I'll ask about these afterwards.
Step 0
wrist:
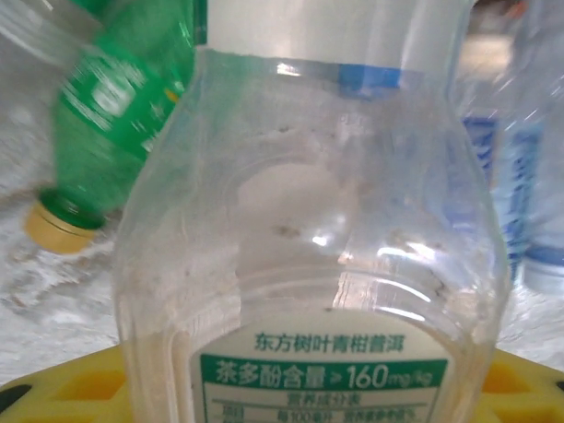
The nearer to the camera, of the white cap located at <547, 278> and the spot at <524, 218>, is the spot at <524, 218>.
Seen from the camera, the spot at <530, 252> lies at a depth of 0.187 meters.
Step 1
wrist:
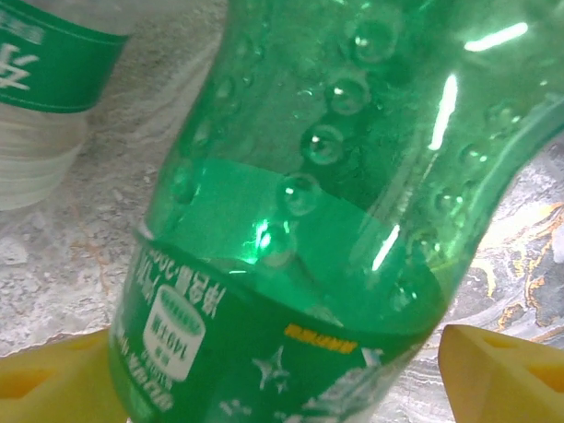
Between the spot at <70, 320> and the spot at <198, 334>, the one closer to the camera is the spot at <198, 334>.
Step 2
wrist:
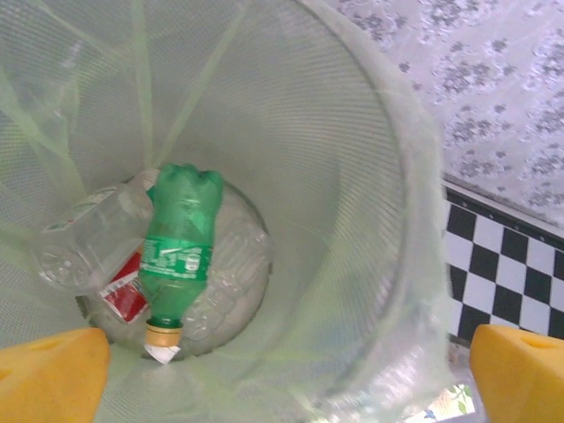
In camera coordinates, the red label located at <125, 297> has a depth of 0.348 meters.
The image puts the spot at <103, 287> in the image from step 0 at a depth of 0.210 meters.
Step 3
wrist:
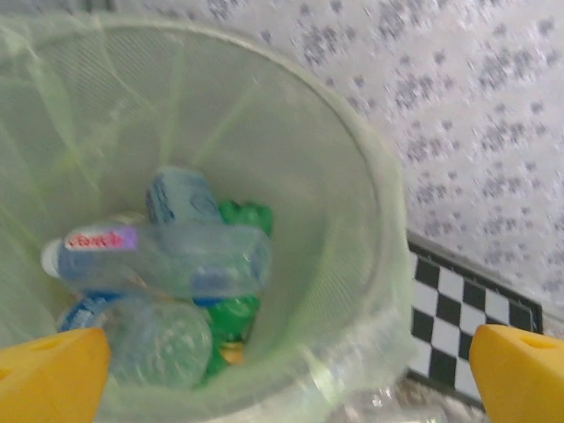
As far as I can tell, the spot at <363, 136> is 0.257 meters from the camera.
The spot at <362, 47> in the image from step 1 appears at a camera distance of 0.082 meters.
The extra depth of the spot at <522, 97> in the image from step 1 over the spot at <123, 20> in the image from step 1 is 0.021 meters.
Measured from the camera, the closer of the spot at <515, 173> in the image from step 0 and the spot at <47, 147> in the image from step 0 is the spot at <515, 173> in the image from step 0.
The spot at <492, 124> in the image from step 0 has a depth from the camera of 0.149 meters.
